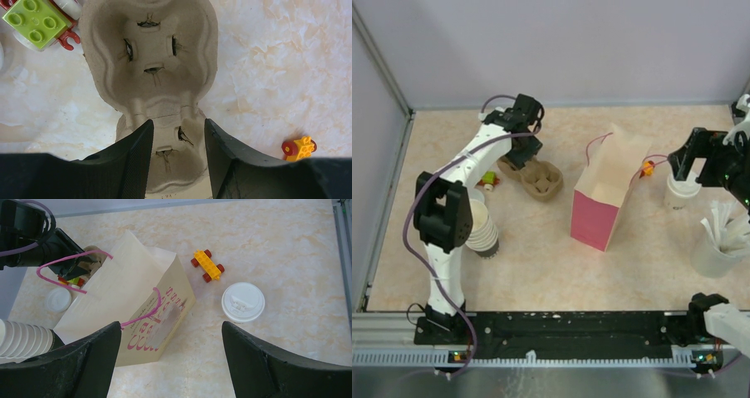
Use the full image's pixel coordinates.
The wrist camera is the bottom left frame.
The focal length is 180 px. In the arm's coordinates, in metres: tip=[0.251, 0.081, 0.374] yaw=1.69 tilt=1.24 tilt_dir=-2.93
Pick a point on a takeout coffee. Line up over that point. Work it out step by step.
Takeout coffee: at (243, 303)
Going straight down, the gripper lands at: (207, 354)
Gap right in the picture ≈ 0.092 m
Gap up in the picture ≈ 0.095 m
Picture right, in the arm's axes = (cos(yaw), sin(yaw)) = (cos(1.69), sin(1.69)) = (-0.119, 0.993)
Picture up, in the arm's axes = (-sin(yaw), cos(yaw)) = (-0.993, -0.119)
Move = gap right × picture right + gap up × picture up = 0.092 × (-0.119, 0.993) + 0.095 × (-0.993, -0.119) = (-0.105, 0.080) m
New position = tip + move = (0.251, 0.081) + (-0.105, 0.080) = (0.146, 0.161) m
Length of the move = √((-0.105)² + 0.080²) = 0.132 m
Lined up before the move (within 0.02 m)? 0.132 ≥ 0.02, so no
